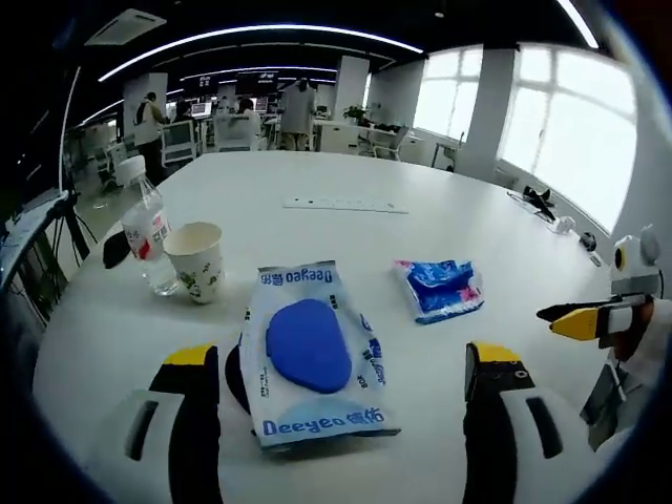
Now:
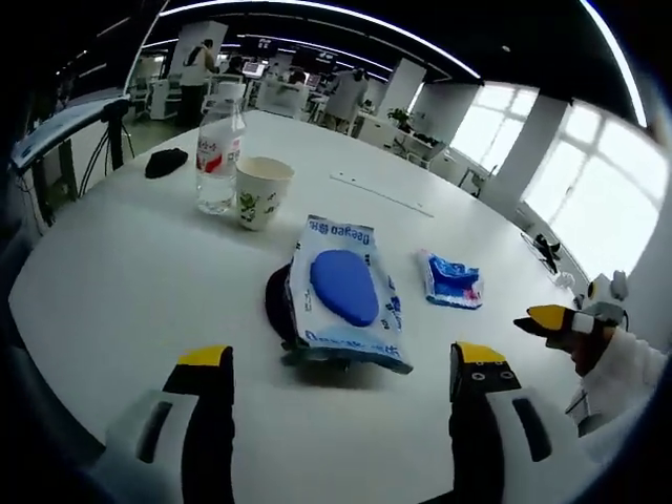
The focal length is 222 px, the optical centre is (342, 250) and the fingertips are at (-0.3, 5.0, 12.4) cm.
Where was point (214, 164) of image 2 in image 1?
[145, 249]
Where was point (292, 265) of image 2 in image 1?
[241, 344]
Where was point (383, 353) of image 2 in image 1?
[362, 423]
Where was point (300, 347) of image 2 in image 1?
[260, 442]
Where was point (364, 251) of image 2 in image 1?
[328, 292]
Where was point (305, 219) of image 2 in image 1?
[256, 275]
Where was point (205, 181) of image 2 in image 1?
[145, 267]
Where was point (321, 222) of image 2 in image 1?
[274, 272]
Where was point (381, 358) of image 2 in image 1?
[359, 433]
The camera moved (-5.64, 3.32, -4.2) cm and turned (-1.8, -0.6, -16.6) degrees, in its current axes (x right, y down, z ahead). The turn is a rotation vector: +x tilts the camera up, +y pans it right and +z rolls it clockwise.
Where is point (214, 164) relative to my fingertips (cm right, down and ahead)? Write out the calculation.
Match in image 1: (145, 249)
Lens distortion: too large to triangulate
Estimated depth ~ 21.6 cm
Right of the camera ~ -15.1 cm
Down from the camera ~ -10.2 cm
Offset = (right, down, depth) - fingertips = (-15.1, -10.2, 21.6) - (-0.3, 5.0, 12.4) = (-14.8, -15.2, 9.2) cm
If I closed now, would that point be between the fingertips? no
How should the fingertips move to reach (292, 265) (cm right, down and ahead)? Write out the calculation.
Match in image 1: (241, 344)
Lens distortion: too large to triangulate
Estimated depth ~ 21.4 cm
Right of the camera = (x - centre x) * depth / focal length = (292 - 342) * 21.4 / 222 = -4.8 cm
Down from the camera = (y - centre y) * depth / focal length = (265 - 250) * 21.4 / 222 = 1.4 cm
Offset = (right, down, depth) - fingertips = (-4.8, 1.4, 21.4) - (-0.3, 5.0, 12.4) = (-4.5, -3.6, 9.0) cm
If I closed now, would that point be between the fingertips? no
